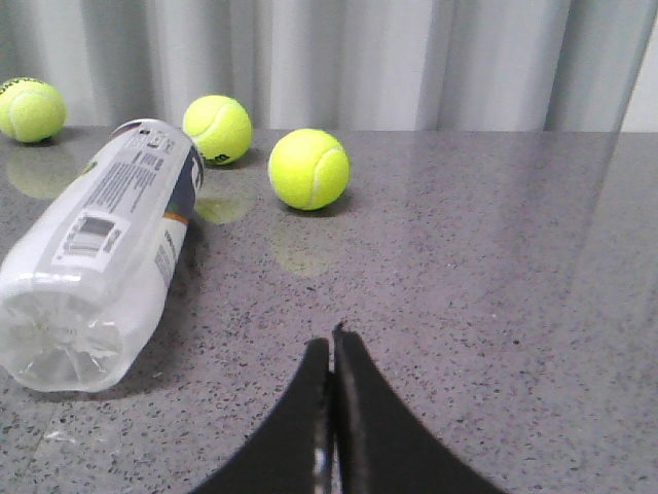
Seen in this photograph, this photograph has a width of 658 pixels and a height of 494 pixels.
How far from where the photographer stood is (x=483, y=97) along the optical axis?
664 millimetres

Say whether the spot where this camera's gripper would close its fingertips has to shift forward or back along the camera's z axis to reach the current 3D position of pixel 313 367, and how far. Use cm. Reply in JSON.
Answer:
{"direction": "back", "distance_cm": 2.0}

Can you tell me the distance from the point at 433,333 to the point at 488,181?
10.61 inches

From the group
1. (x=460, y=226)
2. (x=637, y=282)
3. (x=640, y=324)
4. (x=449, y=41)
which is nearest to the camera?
(x=640, y=324)

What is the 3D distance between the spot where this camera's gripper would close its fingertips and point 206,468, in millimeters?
128

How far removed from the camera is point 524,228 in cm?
42.7

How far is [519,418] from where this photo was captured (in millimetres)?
245

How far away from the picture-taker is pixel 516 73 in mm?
646

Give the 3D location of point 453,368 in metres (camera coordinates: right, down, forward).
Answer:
(0.069, 0.072, 0.272)

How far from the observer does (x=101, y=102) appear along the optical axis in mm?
616

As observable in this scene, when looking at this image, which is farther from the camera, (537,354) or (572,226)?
(572,226)

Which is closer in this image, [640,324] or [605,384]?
[605,384]

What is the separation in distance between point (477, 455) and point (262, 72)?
51.9 cm

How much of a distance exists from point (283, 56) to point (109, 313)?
457mm

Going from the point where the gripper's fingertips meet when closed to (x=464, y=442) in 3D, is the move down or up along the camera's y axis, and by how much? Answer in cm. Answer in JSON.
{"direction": "down", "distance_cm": 6.2}

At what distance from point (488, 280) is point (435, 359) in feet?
0.322

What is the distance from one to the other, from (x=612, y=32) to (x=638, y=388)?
0.530m

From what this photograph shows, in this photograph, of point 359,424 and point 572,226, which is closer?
point 359,424

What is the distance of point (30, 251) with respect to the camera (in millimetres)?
227

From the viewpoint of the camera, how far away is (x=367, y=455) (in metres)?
0.069

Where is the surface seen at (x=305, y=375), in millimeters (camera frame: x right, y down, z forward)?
(-4, 26, 94)

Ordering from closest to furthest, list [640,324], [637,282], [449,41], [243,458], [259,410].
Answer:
[243,458], [259,410], [640,324], [637,282], [449,41]

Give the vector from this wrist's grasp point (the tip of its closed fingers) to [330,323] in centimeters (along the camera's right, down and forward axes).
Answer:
(0.0, 2.1, 18.4)

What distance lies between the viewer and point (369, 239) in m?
0.396

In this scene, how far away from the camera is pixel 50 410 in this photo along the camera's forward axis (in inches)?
9.35

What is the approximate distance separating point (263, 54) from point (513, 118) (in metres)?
0.335

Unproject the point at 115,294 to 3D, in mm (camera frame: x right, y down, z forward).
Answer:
(-94, 27, 228)
